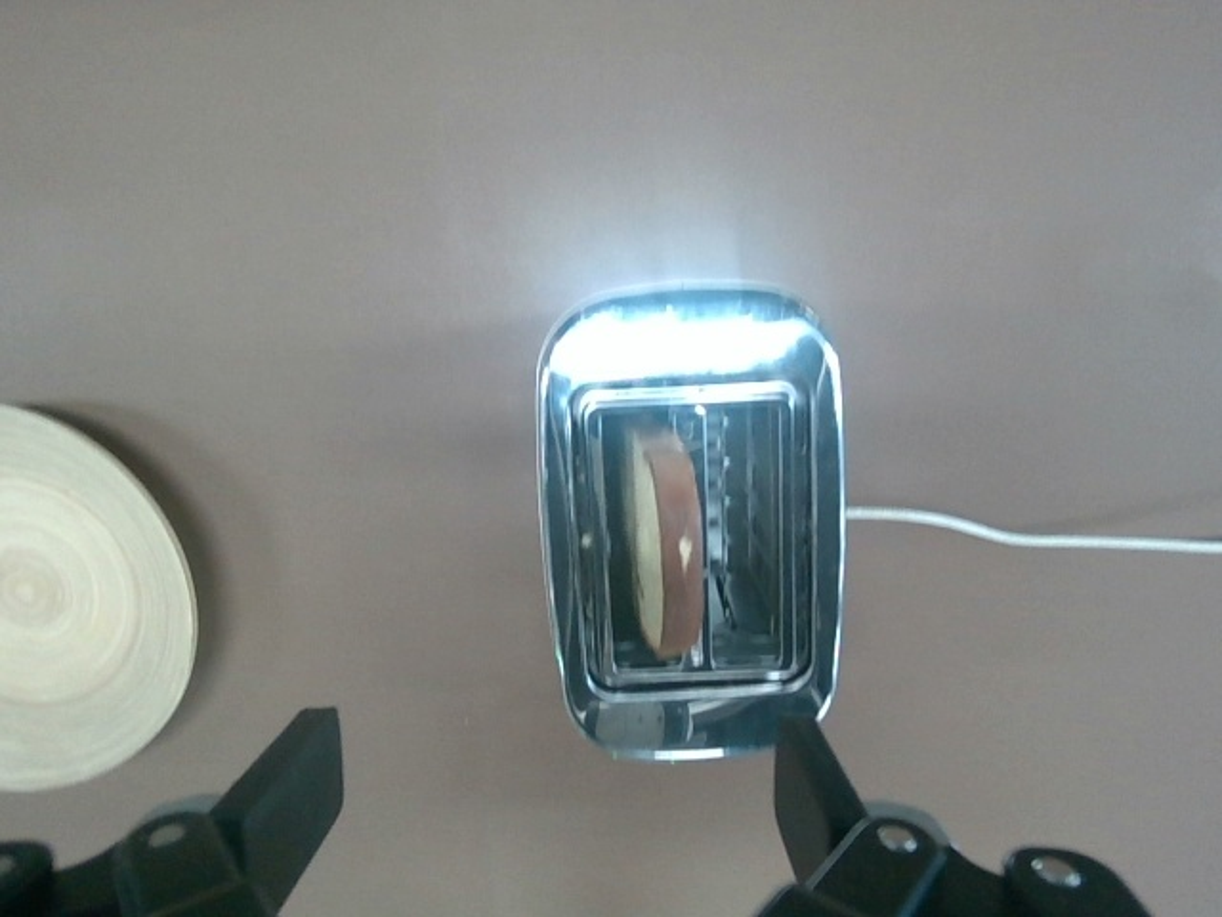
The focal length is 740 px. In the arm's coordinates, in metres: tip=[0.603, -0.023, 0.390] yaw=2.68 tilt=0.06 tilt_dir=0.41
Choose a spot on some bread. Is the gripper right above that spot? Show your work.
Bread: pixel (663, 516)
Going straight down, the gripper lands at: (606, 510)
Offset right in the image ≈ 0.027 m
Offset up in the image ≈ 0.010 m
Image right, in the arm's axes = (cos(yaw), sin(yaw)) = (cos(2.68), sin(2.68)) = (-0.895, 0.445)
Image up, in the arm's axes = (-sin(yaw), cos(yaw)) = (-0.445, -0.895)
Move = offset right × image right + offset up × image up = 0.027 × (-0.895, 0.445) + 0.010 × (-0.445, -0.895) = (-0.029, 0.003) m
New position = tip + move = (0.603, -0.023) + (-0.029, 0.003) = (0.574, -0.020) m
Length of the move = √((-0.029)² + 0.003²) = 0.029 m
Lined up (within 0.02 m)? 0.029 ≥ 0.02, so no
